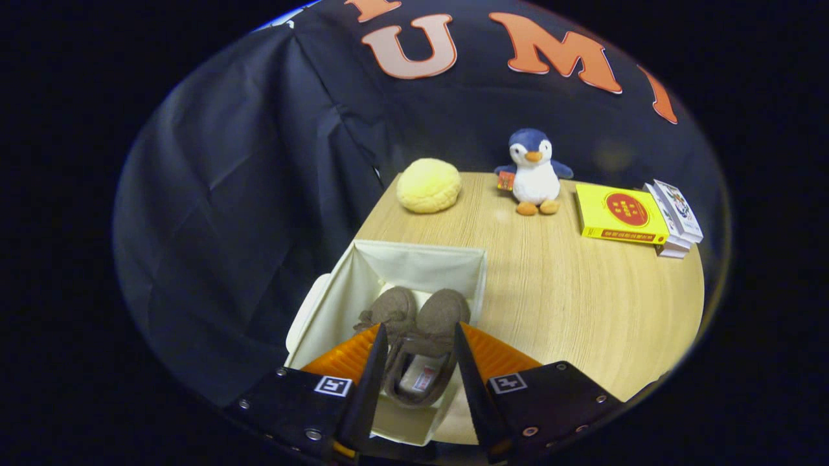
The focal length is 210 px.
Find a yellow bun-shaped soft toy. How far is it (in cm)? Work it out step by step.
Position in the image: (430, 178)
Opposite edges: (397, 185), (460, 185)
Size in pixels = 460 - 397 = 63 px
Actual size ≈ 15.6 cm
Distance = focal length · actual size / size in pixels = 210 · 15.6 / 63 = 52.0 cm
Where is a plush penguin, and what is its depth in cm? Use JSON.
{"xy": [536, 185], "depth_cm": 42.4}
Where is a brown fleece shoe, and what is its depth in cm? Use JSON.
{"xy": [392, 309], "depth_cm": 30.6}
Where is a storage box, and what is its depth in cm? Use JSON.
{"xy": [378, 266], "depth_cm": 32.4}
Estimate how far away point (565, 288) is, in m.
0.331
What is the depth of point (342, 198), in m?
0.844
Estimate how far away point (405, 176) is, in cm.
50.6
